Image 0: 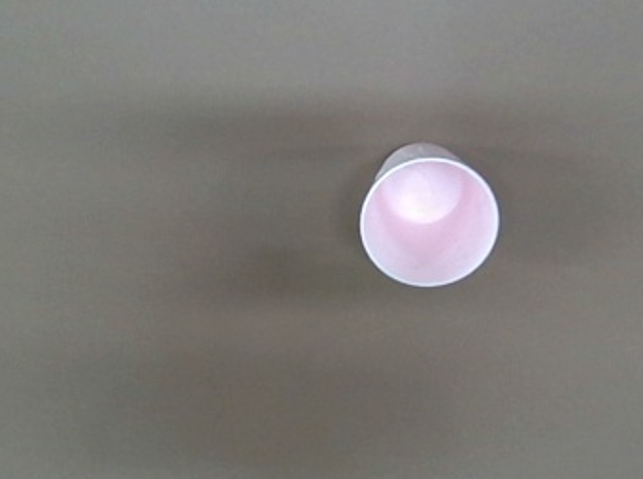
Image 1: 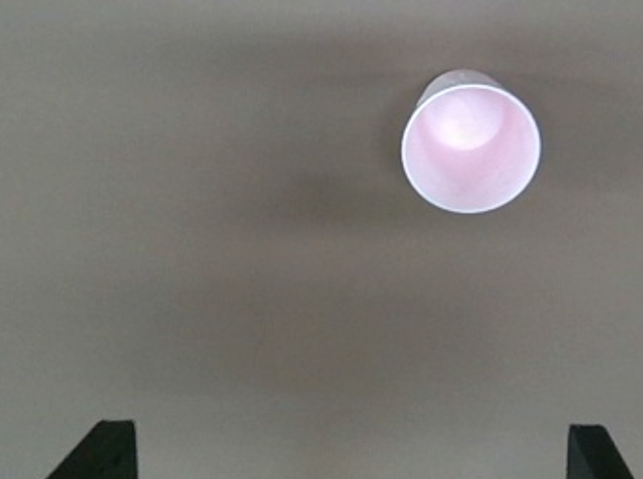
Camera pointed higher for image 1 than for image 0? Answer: no
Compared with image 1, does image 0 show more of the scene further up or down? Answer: up
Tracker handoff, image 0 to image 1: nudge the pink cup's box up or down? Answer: up
